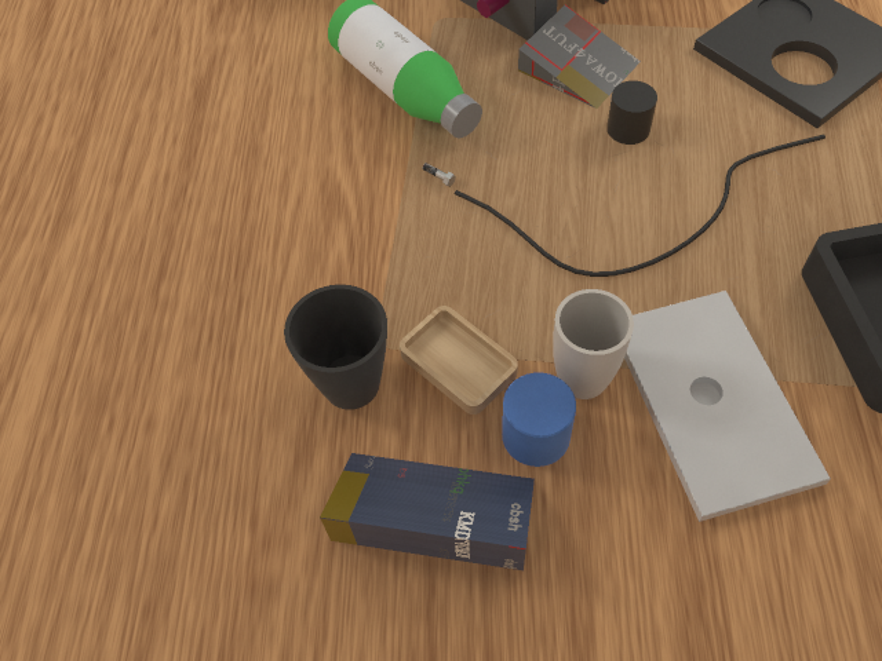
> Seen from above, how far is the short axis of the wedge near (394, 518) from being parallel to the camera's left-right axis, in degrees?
76
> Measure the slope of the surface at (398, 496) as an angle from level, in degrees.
36
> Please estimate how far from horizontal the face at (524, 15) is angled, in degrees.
90
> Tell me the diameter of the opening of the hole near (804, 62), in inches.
2
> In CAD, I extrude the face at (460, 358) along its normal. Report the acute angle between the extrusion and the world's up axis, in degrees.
0
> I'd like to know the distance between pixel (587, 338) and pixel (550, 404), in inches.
3
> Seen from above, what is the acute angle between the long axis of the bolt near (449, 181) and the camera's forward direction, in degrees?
49
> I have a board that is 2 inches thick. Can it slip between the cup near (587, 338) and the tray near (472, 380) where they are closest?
no
